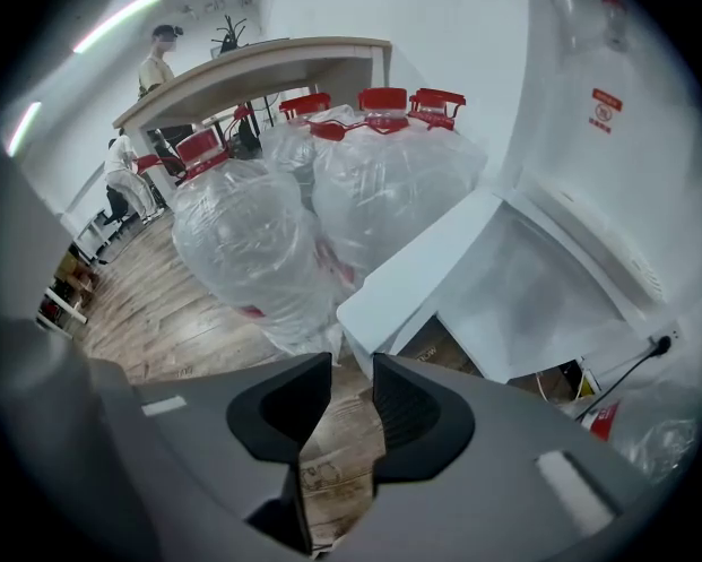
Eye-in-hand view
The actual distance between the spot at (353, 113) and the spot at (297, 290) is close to 320 mm.
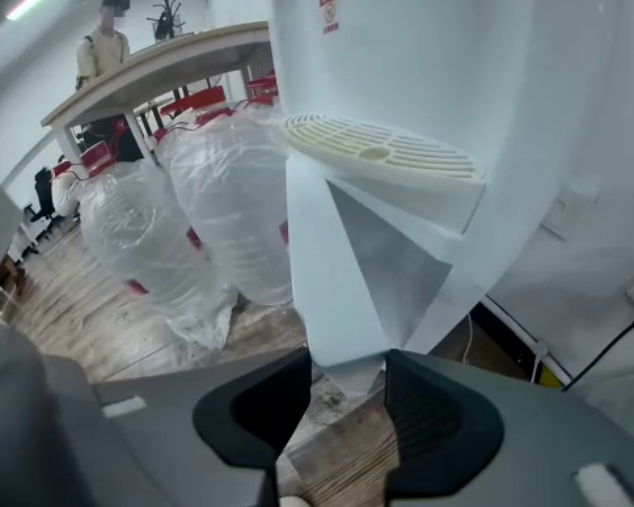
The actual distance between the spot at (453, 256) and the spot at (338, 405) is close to 414 mm.
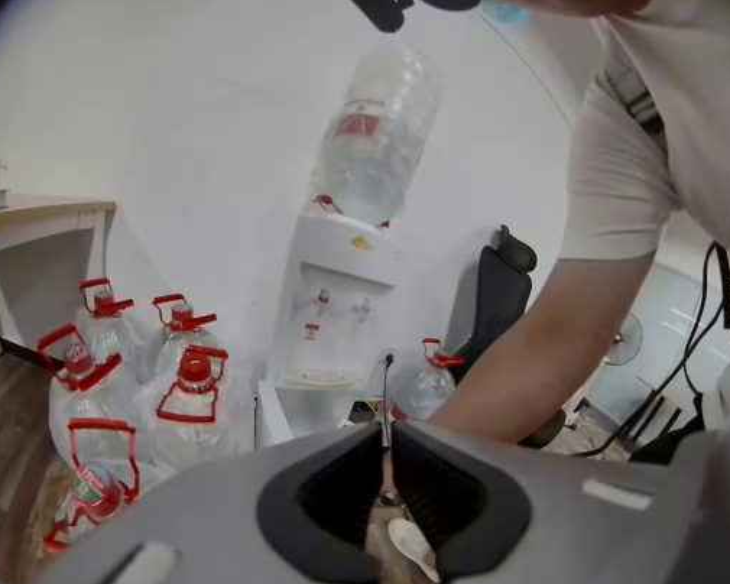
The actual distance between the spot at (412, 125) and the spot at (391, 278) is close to 396 mm.
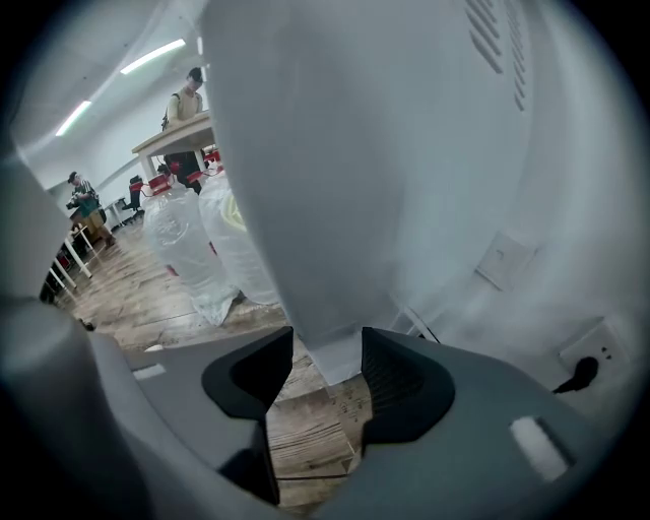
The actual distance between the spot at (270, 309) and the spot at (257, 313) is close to 52 mm.
